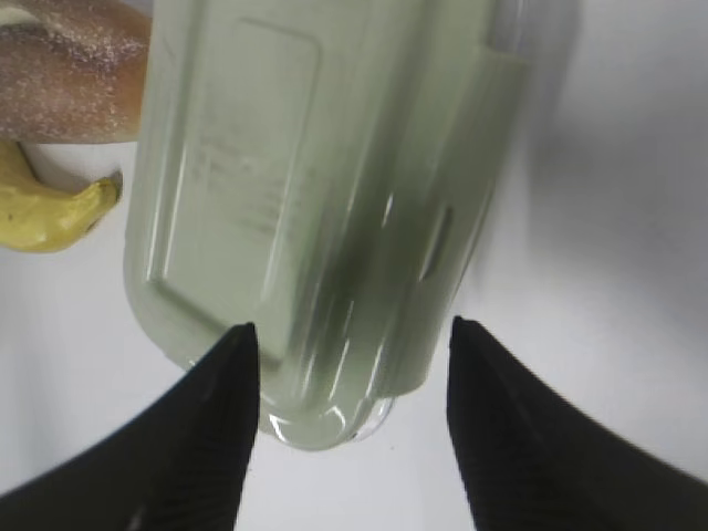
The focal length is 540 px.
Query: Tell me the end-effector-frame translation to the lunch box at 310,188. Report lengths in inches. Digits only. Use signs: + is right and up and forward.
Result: (-0.4, 1.2, 1.2)
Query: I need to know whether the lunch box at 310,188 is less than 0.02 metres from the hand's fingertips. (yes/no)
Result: No
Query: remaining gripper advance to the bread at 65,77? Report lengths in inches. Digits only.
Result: 4.6
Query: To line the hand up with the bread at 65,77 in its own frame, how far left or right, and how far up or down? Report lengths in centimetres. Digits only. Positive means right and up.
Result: (-10.5, 4.6)
